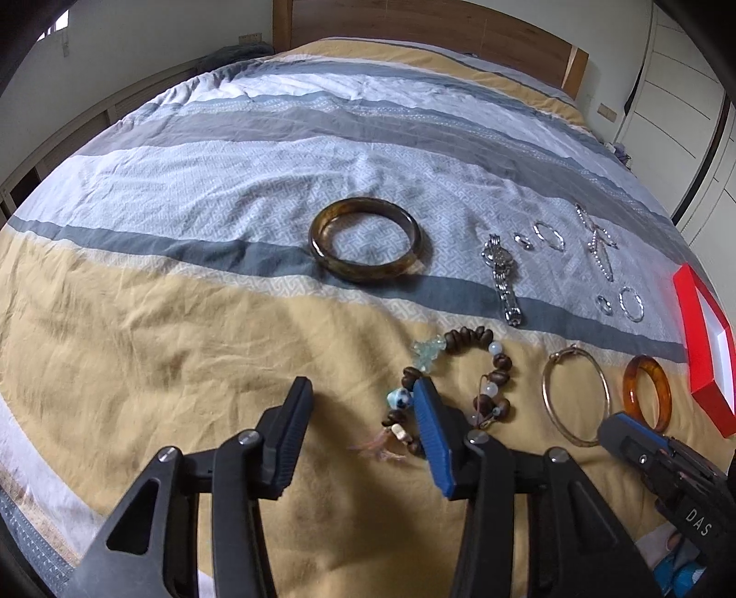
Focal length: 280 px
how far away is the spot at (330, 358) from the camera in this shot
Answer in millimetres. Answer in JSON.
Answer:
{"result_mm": 137}
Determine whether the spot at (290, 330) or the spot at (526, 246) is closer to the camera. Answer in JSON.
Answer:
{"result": "spot at (290, 330)"}
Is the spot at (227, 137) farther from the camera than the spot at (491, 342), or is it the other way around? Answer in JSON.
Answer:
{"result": "spot at (227, 137)"}
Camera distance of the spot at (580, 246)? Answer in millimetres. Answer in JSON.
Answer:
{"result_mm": 223}
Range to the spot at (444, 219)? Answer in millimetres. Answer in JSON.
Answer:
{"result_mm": 205}
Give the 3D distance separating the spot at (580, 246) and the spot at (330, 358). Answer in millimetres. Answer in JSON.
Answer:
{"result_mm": 270}
